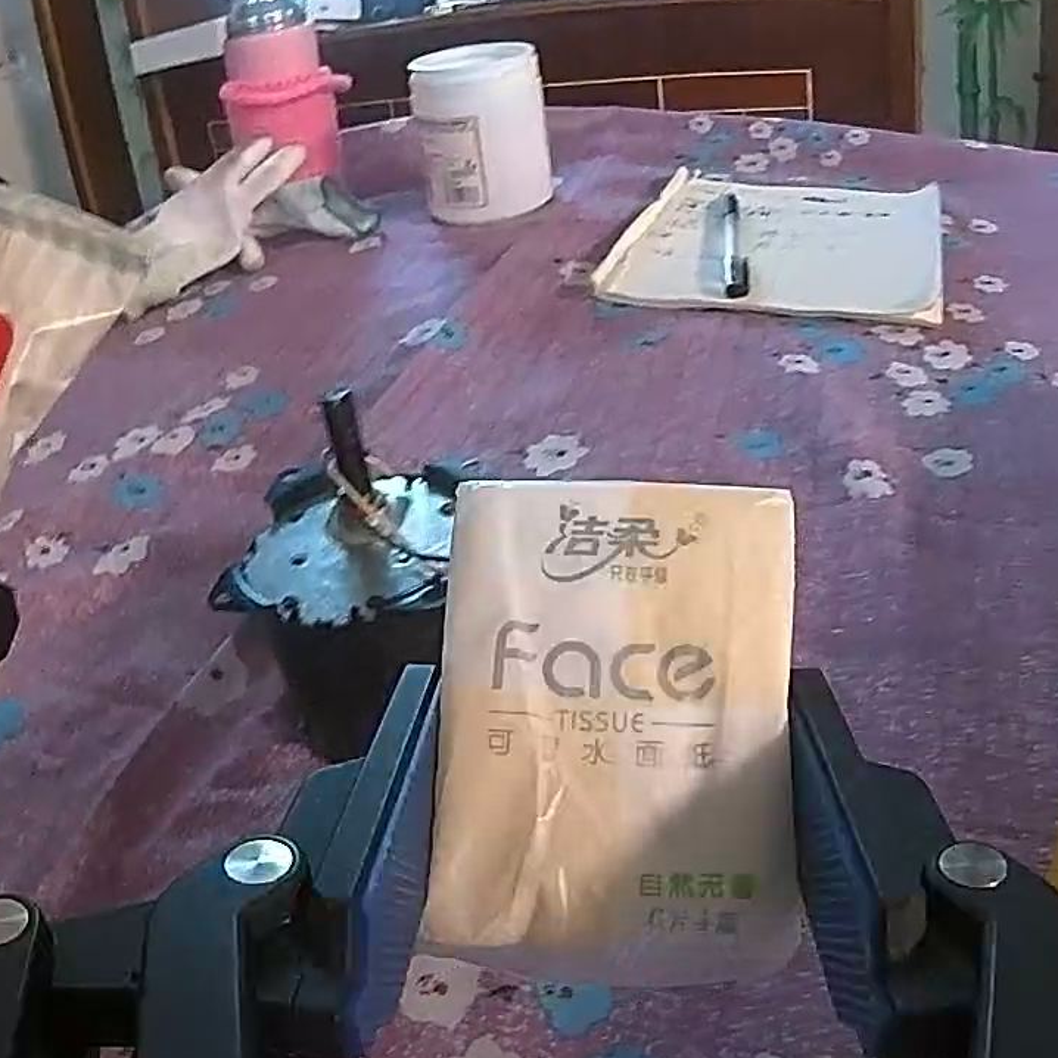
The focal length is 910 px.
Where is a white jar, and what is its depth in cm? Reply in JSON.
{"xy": [481, 149], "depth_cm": 53.9}
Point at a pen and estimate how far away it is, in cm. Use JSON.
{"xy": [736, 268], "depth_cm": 44.5}
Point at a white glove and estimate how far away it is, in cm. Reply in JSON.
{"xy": [221, 205], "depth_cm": 51.9}
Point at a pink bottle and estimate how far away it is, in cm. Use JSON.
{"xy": [271, 99], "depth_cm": 55.9}
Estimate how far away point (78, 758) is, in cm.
21.9
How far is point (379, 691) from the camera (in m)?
0.199
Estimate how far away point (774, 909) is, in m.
0.094
